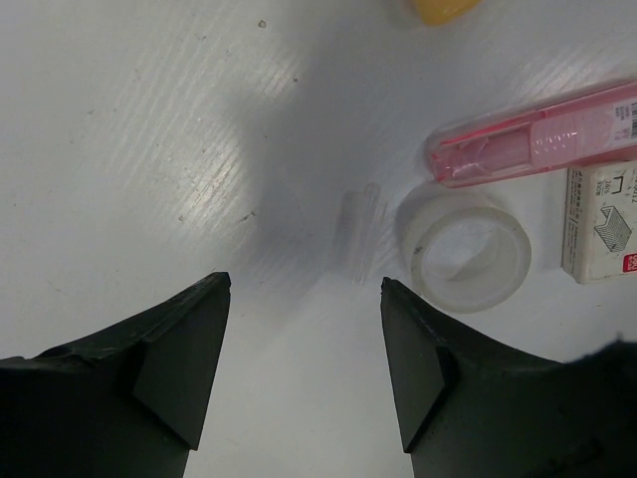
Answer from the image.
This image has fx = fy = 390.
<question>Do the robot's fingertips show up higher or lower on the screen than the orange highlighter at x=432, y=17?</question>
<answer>lower</answer>
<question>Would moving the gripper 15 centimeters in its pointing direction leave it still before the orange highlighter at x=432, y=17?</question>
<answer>no</answer>
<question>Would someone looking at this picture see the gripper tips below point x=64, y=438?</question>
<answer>no</answer>
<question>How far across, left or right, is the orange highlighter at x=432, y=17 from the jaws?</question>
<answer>right 0.044 meters</answer>
